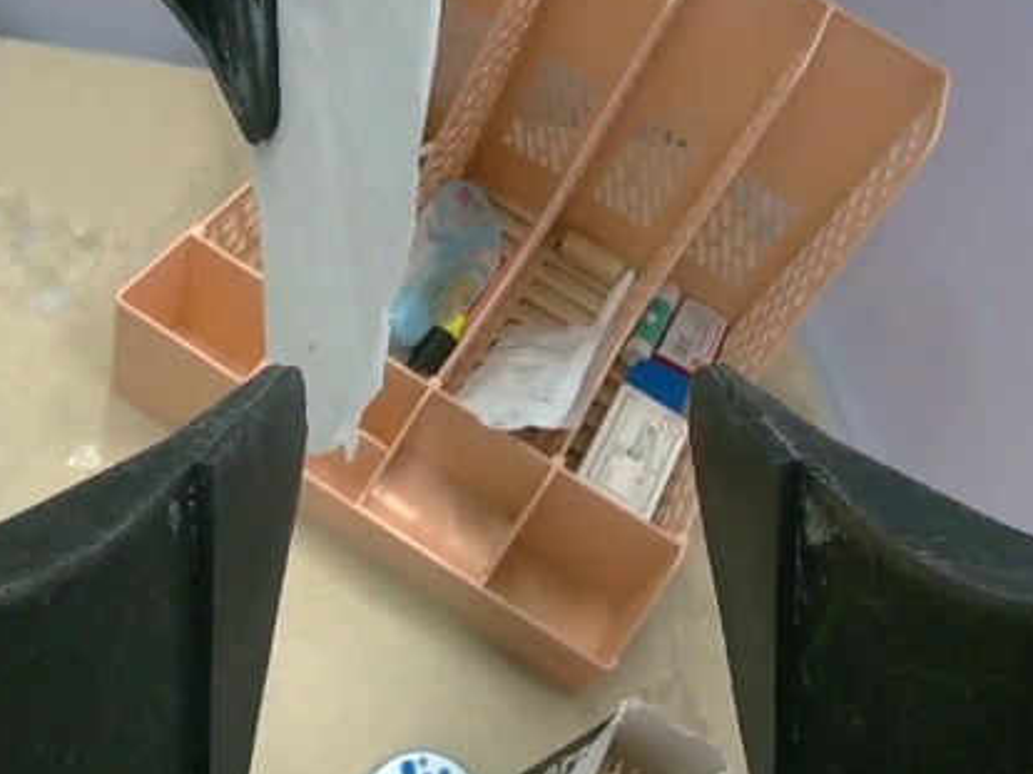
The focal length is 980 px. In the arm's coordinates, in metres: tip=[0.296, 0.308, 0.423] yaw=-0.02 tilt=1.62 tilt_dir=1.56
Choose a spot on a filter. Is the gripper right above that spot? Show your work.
Filter: pixel (352, 143)
Where the gripper would land: below the image
Offset right in the image ~ -0.027 m
Offset up in the image ~ 0.044 m
Image right, in the arm's axes = (cos(yaw), sin(yaw)) = (cos(-0.02), sin(-0.02)) = (1.000, -0.020)
Image up, in the arm's axes = (-sin(yaw), cos(yaw)) = (0.020, 1.000)
Move = offset right * image right + offset up * image up = -0.027 * (1.000, -0.020) + 0.044 * (0.020, 1.000) = (-0.026, 0.045) m
Goal = tip + move = (0.296, 0.308) + (-0.026, 0.045) = (0.270, 0.353) m
Distance to move = sqrt((-0.026)**2 + 0.045**2) = 0.052 m
Lined up (within 0.02 m)? 0.052 >= 0.02, so no
